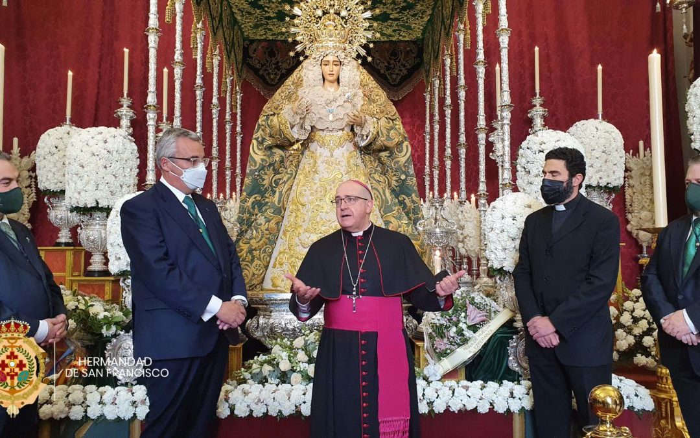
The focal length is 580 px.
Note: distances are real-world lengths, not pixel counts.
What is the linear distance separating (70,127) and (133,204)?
14.1 feet

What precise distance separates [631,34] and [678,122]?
53.0 inches

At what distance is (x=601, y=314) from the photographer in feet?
9.41

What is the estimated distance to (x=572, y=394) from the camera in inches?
121

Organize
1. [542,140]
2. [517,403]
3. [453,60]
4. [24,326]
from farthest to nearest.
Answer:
1. [453,60]
2. [542,140]
3. [517,403]
4. [24,326]

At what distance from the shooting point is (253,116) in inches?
352

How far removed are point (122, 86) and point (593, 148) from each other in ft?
18.4

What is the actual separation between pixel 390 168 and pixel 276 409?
2368mm

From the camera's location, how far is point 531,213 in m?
3.39

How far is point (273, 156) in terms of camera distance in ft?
16.3

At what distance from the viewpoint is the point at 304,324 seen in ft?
15.0

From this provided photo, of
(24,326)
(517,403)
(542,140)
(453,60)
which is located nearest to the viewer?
(24,326)

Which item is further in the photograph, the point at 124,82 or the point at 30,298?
the point at 124,82

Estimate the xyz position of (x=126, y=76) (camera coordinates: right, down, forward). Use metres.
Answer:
(-2.33, -1.48, 6.05)

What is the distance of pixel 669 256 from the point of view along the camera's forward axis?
114 inches

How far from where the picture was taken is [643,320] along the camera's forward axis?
4.19m

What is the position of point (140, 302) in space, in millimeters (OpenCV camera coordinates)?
(-880, 349, 2451)

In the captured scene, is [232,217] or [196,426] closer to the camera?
[196,426]

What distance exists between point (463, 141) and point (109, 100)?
14.5 feet

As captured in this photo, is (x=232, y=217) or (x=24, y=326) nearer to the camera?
(x=24, y=326)

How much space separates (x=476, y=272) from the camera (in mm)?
7250

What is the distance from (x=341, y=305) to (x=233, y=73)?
5.73 meters

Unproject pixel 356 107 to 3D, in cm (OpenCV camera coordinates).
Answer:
(5, -93, 485)
